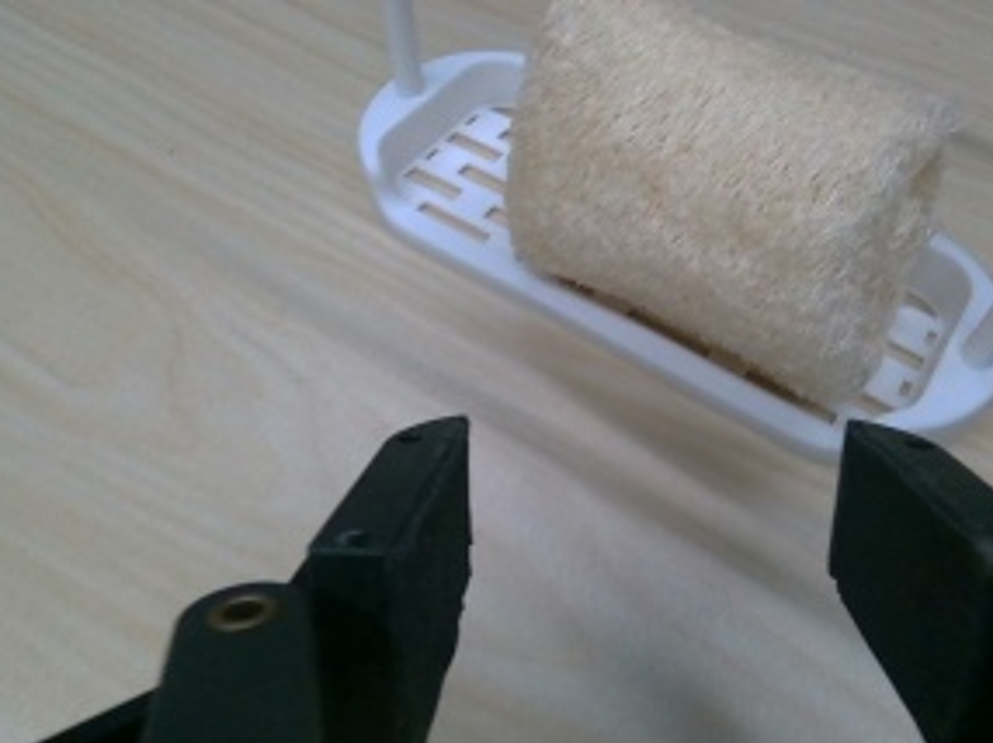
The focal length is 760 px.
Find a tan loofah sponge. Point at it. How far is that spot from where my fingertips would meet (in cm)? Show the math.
Where the fingertips would meet: at (638, 460), depth: about 11.2 cm
Tan loofah sponge: at (723, 164), depth: about 13.2 cm
Ahead = object depth - fingertip depth = 13.2 - 11.2 = 2.0 cm
Right of the fingertips: about 1.7 cm
Down from the fingertips: about -5.1 cm
Straight-line distance = sqrt(ahead^2 + right^2 + down^2) = sqrt(2.0^2 + 1.7^2 + (-5.1)^2) = 5.7 cm
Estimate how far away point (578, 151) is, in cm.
14.5
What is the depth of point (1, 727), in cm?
13.0
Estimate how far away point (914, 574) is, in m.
0.079
